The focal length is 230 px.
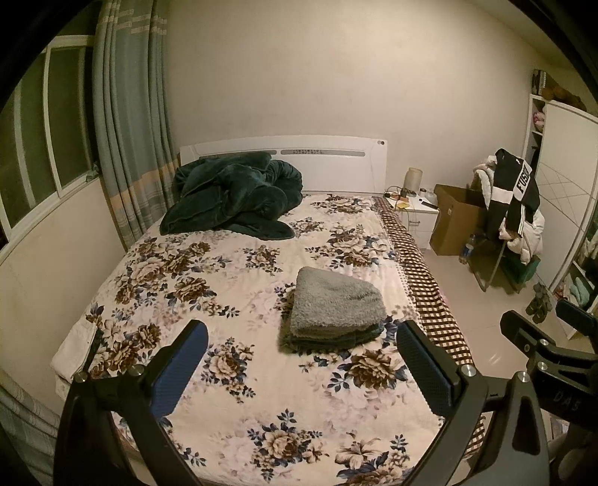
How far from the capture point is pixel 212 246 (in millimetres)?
1302

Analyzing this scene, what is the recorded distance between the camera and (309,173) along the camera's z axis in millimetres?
1892

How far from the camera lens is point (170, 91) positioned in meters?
1.431

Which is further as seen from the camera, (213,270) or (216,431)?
(213,270)

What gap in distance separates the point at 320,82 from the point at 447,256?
203.4 cm

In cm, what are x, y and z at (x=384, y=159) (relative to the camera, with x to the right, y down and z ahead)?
(78.5, -86.7, 178.3)

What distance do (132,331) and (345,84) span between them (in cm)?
215.2

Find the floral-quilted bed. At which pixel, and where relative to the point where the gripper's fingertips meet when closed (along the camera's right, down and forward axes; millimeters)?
(232, 374), offset (-210, 356, 549)

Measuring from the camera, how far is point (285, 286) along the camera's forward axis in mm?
1027

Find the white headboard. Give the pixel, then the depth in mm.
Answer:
(329, 165), 1843 mm

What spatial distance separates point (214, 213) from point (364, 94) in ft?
4.974

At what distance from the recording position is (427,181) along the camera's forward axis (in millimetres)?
1873

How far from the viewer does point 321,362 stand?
2.267 feet

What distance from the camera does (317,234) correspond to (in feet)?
4.547

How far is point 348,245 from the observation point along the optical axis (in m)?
1.275

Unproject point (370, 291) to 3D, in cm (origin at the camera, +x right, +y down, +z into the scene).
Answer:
(28.4, 12.5, 82.8)

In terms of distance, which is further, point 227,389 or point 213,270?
point 213,270

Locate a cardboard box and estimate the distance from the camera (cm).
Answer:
[456,221], 170.0 cm

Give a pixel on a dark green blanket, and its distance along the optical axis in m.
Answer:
[232,194], 1.339 m

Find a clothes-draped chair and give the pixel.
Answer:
(512, 209)

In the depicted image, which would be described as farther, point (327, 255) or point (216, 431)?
point (327, 255)

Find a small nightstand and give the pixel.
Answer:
[415,217]

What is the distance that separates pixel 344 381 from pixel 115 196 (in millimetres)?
1706
